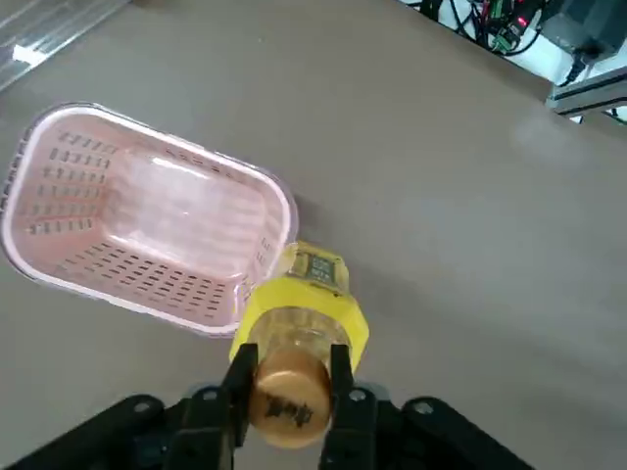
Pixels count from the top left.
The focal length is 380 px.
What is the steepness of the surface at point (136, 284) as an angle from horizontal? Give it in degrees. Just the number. 87
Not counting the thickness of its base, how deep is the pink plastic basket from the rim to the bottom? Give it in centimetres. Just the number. 17
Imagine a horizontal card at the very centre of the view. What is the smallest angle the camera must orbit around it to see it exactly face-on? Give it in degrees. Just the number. 10
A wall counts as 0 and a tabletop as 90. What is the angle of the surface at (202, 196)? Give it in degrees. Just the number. 89
